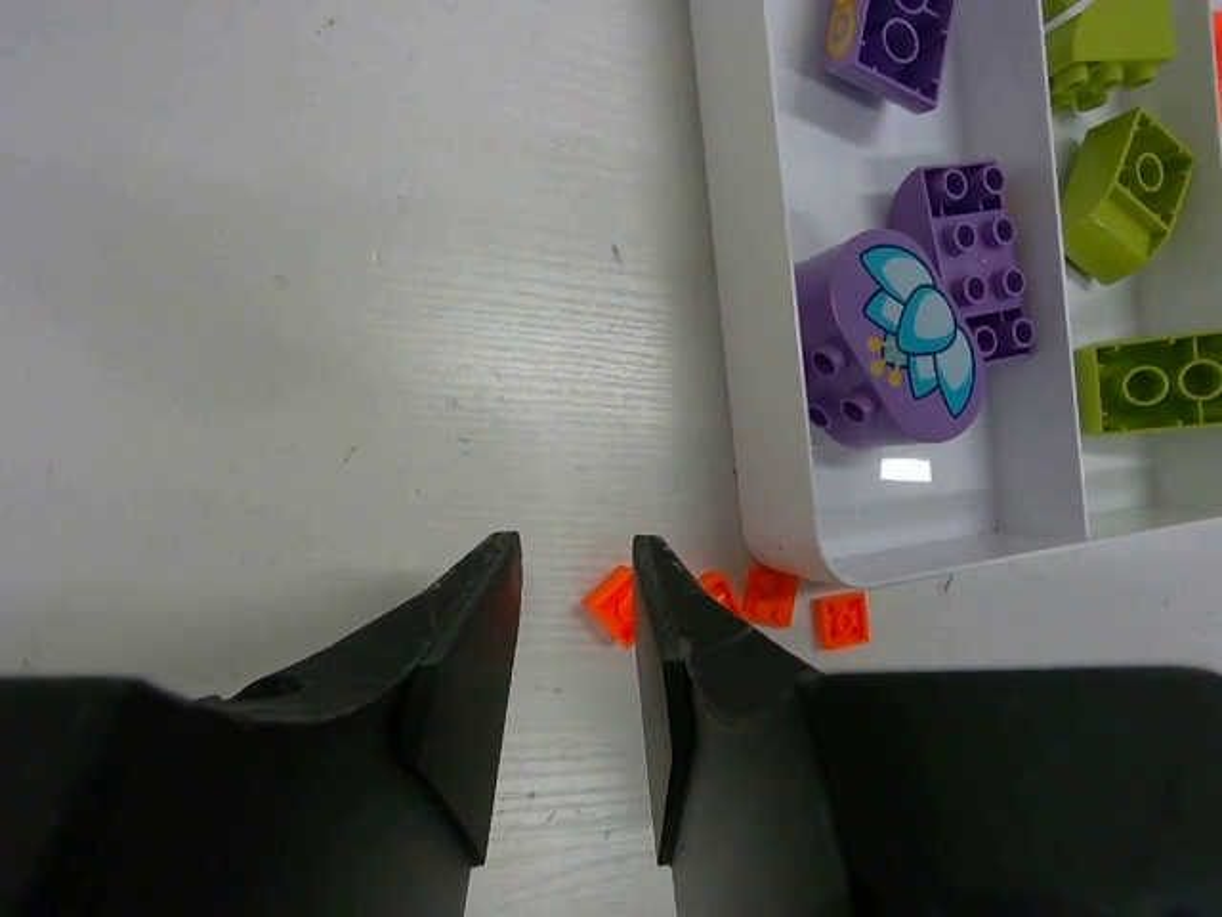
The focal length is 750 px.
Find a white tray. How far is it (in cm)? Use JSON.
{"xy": [808, 157], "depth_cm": 23.3}
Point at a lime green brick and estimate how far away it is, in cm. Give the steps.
Position in the image: (1131, 172)
Edges: (1069, 174), (1177, 217)
Apparent span = sqrt((1177 - 1069)^2 + (217 - 174)^2) = 116 px
Physical span: about 3.9 cm
Distance = focal length * physical span / apparent span = 750 * 3.9 / 116 = 25.2 cm
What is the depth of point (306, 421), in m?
0.183
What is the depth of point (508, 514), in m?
0.200
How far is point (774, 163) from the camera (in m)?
0.188
